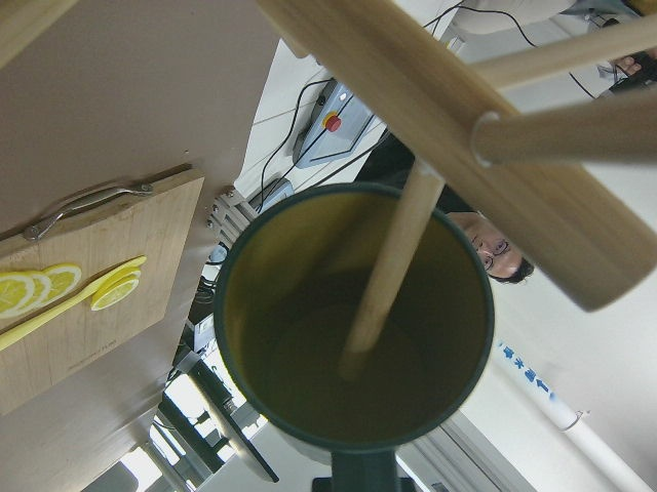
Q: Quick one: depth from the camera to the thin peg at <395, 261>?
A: About 14.0 centimetres
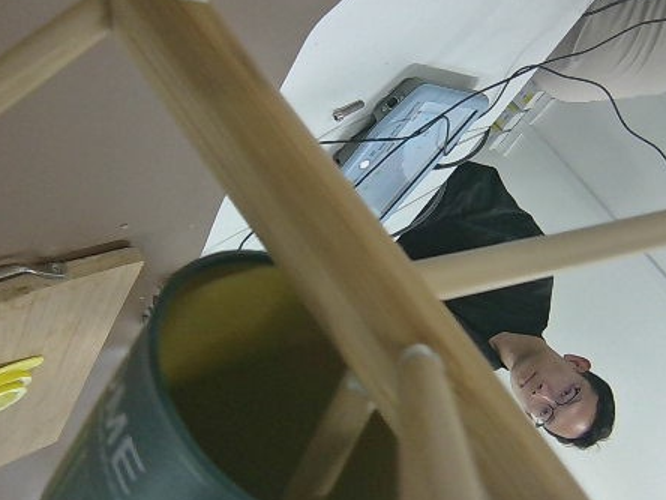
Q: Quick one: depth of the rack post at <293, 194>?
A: About 15.2 centimetres
